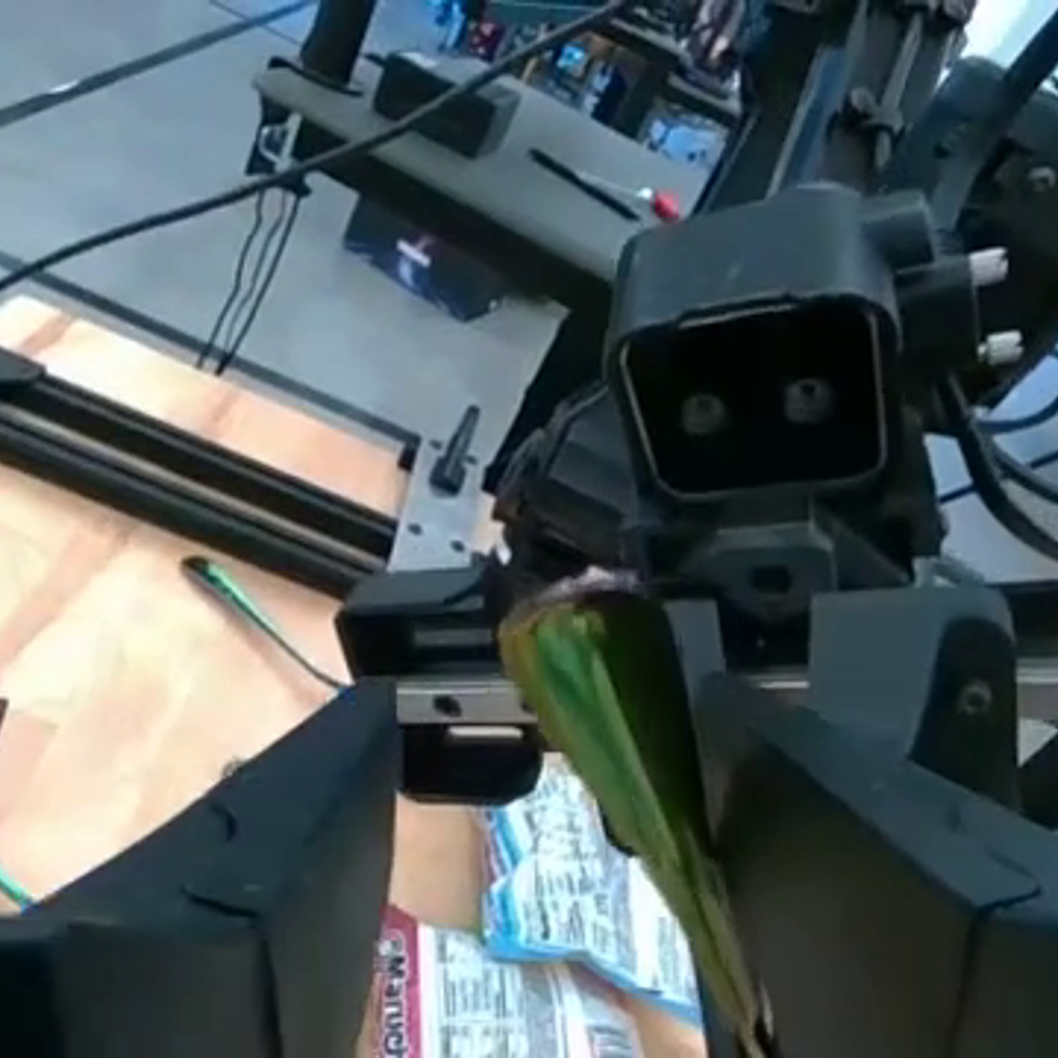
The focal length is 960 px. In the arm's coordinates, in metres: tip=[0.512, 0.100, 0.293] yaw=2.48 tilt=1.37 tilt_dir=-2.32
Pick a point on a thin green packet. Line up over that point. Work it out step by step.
Thin green packet: pixel (615, 721)
Spot straight below the gripper: below the picture
Gap right in the picture ≈ 0.003 m
Gap up in the picture ≈ -0.010 m, after correcting for the viewing angle (in raw pixels, the point is above the landing spot)
Picture right, in the arm's axes = (cos(yaw), sin(yaw)) = (cos(2.48), sin(2.48)) = (-0.789, 0.614)
Picture up, in the arm's axes = (-sin(yaw), cos(yaw)) = (-0.614, -0.789)
Move = gap right * picture right + gap up * picture up = 0.003 * (-0.789, 0.614) + (-0.010) * (-0.614, -0.789) = (0.004, 0.010) m
Target = tip + move = (0.512, 0.100) + (0.004, 0.010) = (0.516, 0.110) m
Distance to move = sqrt(0.004^2 + 0.010^2) = 0.011 m
Lined up before moving (within 0.02 m)? 0.011 < 0.02, so yes
